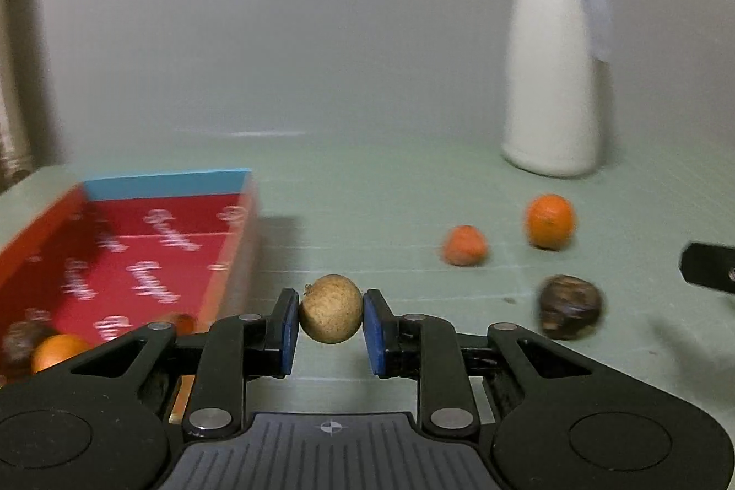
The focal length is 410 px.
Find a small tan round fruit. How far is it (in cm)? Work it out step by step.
Pixel: (330, 315)
Endpoints: (331, 274), (331, 344)
Apparent span = 344 - 274 = 70 px
Physical span ≈ 2.5 cm
Distance = focal length * physical span / apparent span = 410 * 2.5 / 70 = 14.6 cm
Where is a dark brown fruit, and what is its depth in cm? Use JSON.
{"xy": [569, 306], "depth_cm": 20.1}
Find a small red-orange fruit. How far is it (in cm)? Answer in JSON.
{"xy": [464, 245], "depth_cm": 28.4}
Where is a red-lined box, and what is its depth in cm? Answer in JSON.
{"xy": [227, 256], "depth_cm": 21.2}
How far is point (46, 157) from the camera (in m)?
0.631
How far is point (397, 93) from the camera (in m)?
0.539
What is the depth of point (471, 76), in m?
0.518
